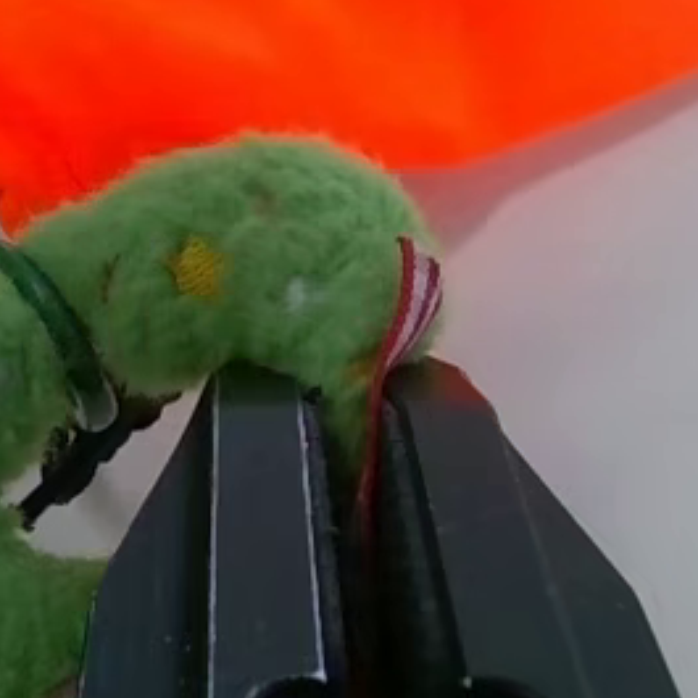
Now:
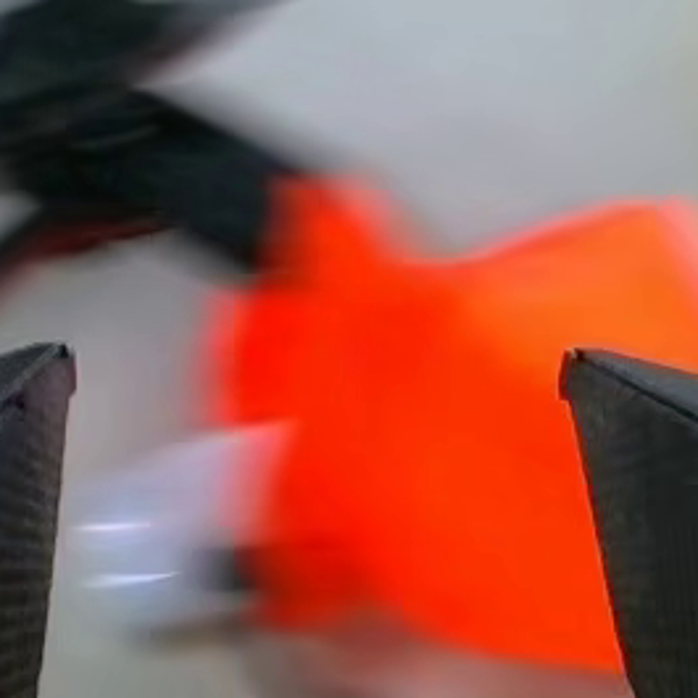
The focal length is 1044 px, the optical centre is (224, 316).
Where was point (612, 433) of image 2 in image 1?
on the gripper
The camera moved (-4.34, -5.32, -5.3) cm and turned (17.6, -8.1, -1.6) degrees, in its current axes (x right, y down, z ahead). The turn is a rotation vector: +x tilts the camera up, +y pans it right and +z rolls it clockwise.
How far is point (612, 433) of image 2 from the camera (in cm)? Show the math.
Match in image 1: it moves with the camera, so can't triangulate
Depth ~ 9.3 cm
